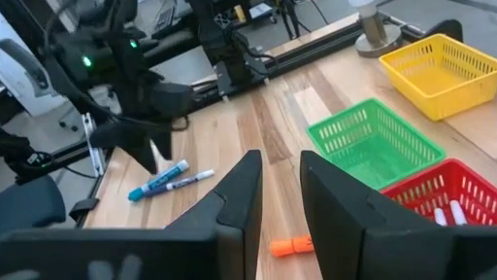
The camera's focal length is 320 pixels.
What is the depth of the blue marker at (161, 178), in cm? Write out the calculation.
True size ≈ 12.0 cm
Edge pixels: (129, 199), (186, 163)
Apparent size = sqrt((186 - 129)^2 + (199 - 163)^2) = 67 px
Distance from the camera = focal length * true size / apparent size = 320 * 12.0 / 67 = 57.3 cm
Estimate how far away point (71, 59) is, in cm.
37.1
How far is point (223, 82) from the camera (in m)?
0.776
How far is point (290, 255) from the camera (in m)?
0.371
